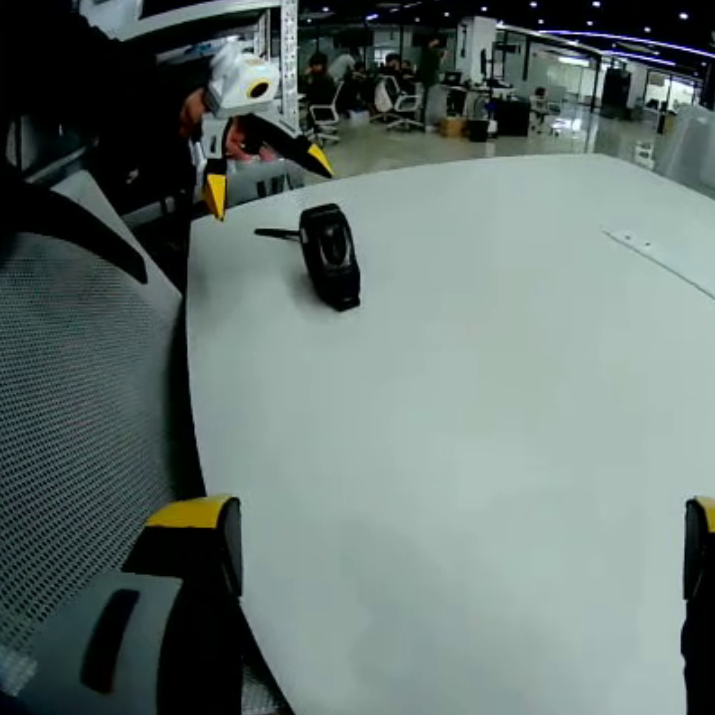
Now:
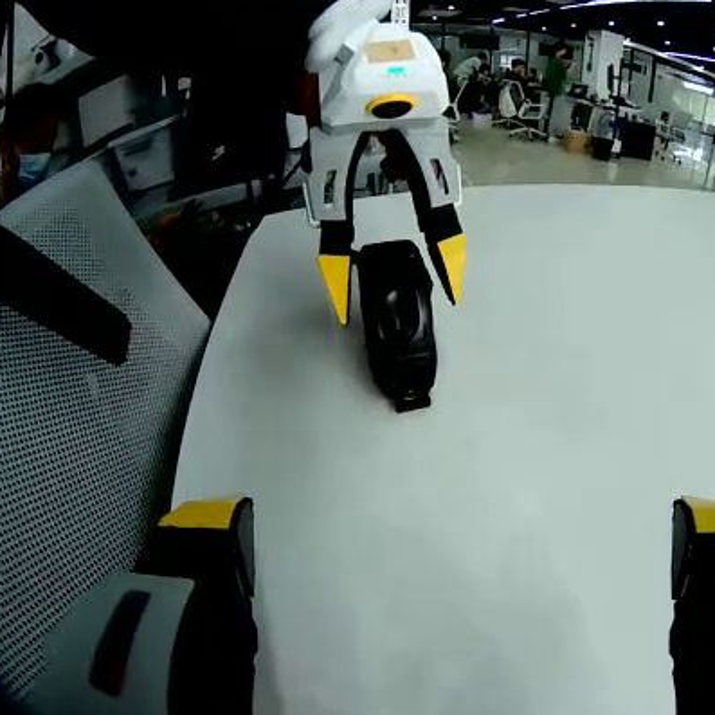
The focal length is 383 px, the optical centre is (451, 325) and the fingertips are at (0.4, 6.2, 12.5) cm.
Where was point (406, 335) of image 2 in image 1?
[339, 260]
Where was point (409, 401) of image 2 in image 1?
[346, 301]
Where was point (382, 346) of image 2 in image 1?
[324, 269]
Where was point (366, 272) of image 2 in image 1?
[308, 224]
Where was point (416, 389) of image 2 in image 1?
[350, 293]
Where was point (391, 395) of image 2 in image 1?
[333, 302]
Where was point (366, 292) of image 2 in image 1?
[308, 239]
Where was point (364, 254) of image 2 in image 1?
[305, 214]
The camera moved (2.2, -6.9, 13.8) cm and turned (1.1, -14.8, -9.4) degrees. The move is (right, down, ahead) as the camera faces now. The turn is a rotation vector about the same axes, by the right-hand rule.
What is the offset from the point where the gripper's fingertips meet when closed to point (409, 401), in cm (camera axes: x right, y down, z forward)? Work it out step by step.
Match in image 1: (346, 301)
Lens distortion: small
With the camera's turn undone = (346, 301) rotated by (-1.1, 14.8, 9.4) degrees = (452, 301)
Parallax in y = 301 − 401 = -100 px
Pixels from centre = 301 − 325 = -24 px
Depth = (focal length × move down − pixels from centre × move ahead) / parallax = (383 × (-6.9) − (-24) × 13.8) / (-100) = (-2642.7 − (-331.2)) / (-100) = -2311.5 / (-100) = 23.1 cm
Right of the camera = (x − centre x) × depth / focal length = (409 − 451) × 23.1 / 383 = -2.5 cm
Down from the camera = (y − centre y) × depth / focal length = (401 − 325) × 23.1 / 383 = 4.6 cm
Offset = (right, down, depth) − fingertips = (-2.5, 4.6, 23.1) − (0.4, 6.2, 12.5) = (-2.9, -1.6, 10.6) cm
Between the fingers? no
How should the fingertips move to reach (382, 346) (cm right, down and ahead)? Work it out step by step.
Match in image 1: (324, 269)
Lens distortion: small
With the camera's turn undone = (324, 269) rotated by (-1.1, 14.8, 9.4) degrees = (437, 268)
Parallax in y = 268 − 346 = -78 px
Pixels from centre = 268 − 325 = -57 px
Depth = (focal length × move down − pixels from centre × move ahead) / parallax = (383 × (-6.9) − (-57) × 13.8) / (-78) = (-2642.7 − (-786.6)) / (-78) = -1856.1 / (-78) = 23.8 cm
Right of the camera = (x − centre x) × depth / focal length = (382 − 451) × 23.8 / 383 = -4.3 cm
Down from the camera = (y − centre y) × depth / focal length = (346 − 325) × 23.8 / 383 = 1.3 cm
Offset = (right, down, depth) − fingertips = (-4.3, 1.3, 23.8) − (0.4, 6.2, 12.5) = (-4.7, -4.9, 11.3) cm
Between the fingers? no
